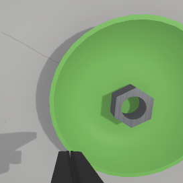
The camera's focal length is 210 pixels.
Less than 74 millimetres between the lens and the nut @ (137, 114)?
no
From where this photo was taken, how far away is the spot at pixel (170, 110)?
Approximately 17.6 centimetres.
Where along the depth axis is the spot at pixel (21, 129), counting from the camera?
16.9 centimetres, roughly.
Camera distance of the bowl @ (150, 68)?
I'd estimate 16.8 centimetres.
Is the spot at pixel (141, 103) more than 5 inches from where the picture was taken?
yes
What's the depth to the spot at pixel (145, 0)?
Maybe 16.1 centimetres.
